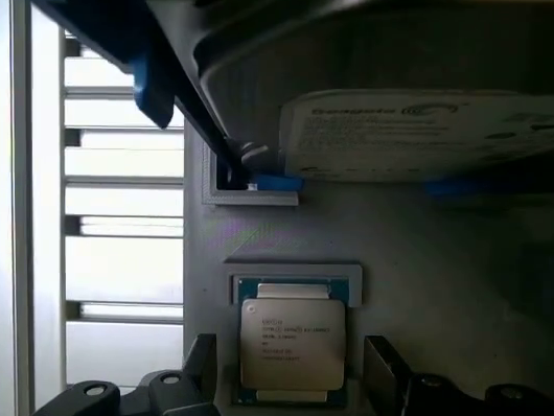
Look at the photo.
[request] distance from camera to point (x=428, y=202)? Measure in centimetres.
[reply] 17.6
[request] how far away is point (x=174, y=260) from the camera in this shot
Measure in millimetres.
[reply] 181
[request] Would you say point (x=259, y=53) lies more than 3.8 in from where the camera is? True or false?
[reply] False.
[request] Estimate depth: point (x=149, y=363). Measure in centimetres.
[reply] 18.1
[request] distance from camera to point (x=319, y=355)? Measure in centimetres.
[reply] 16.1
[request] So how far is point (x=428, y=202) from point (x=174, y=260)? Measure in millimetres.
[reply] 112
